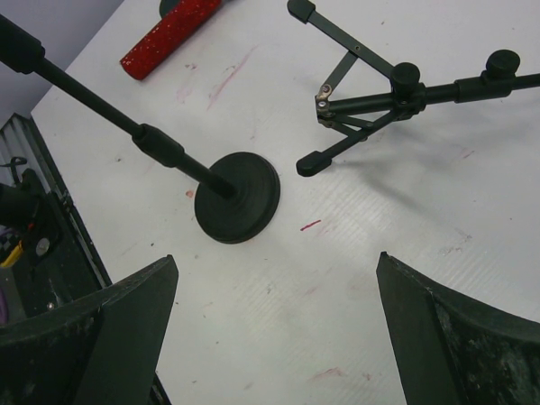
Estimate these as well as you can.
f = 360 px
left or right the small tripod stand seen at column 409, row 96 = right
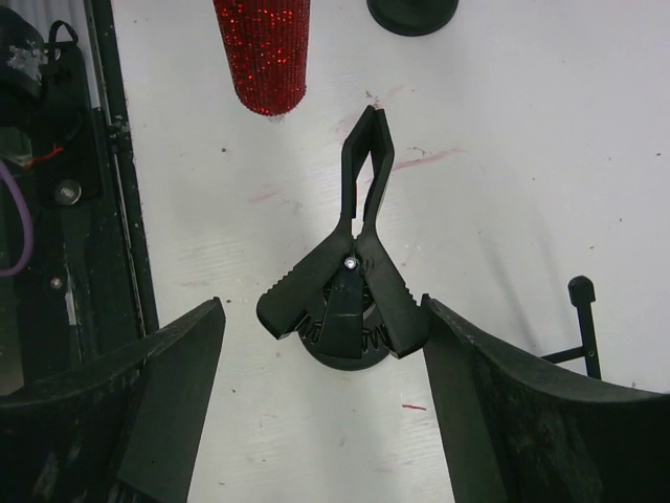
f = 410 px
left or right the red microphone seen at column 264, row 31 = left
